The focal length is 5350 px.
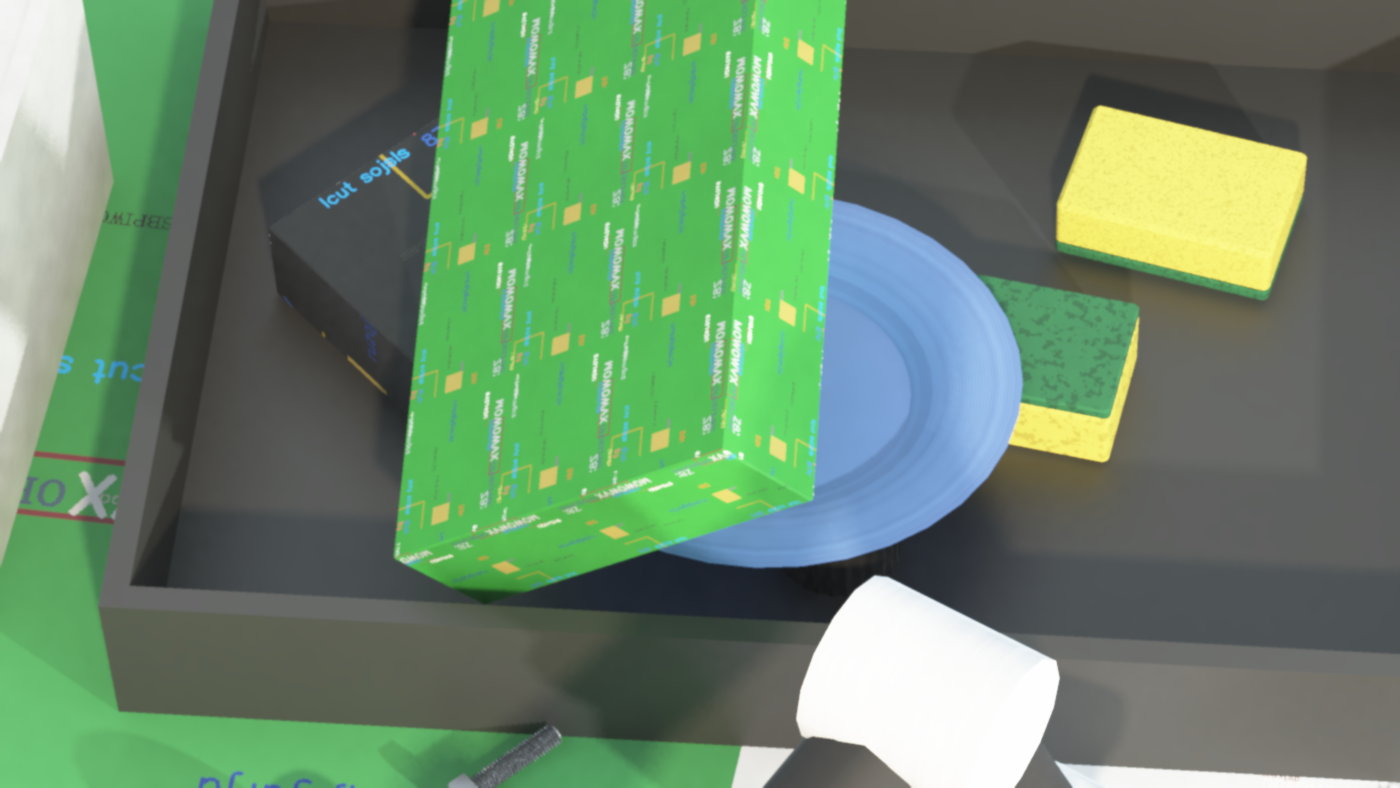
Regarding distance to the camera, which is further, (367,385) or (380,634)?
(367,385)

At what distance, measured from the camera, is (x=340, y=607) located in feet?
7.153

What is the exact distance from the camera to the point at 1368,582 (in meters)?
2.263

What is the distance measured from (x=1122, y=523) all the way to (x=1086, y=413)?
0.050m

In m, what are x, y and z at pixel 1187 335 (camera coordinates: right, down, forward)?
(0.214, -0.026, 2.348)

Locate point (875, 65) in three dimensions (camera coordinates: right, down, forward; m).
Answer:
(0.080, -0.151, 2.451)

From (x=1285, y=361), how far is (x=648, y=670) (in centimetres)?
34.1

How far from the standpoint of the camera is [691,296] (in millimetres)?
2118

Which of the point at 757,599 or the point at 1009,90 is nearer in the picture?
the point at 757,599

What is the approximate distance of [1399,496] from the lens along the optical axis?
2291mm

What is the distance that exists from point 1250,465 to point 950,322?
144 millimetres

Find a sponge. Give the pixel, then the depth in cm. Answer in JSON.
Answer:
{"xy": [1180, 202], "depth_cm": 235.4}

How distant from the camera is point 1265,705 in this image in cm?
216.8

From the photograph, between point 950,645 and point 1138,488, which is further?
point 1138,488

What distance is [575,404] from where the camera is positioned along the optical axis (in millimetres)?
2141

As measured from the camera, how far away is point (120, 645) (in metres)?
2.204

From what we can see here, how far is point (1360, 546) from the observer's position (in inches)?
89.56

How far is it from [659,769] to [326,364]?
0.856 feet
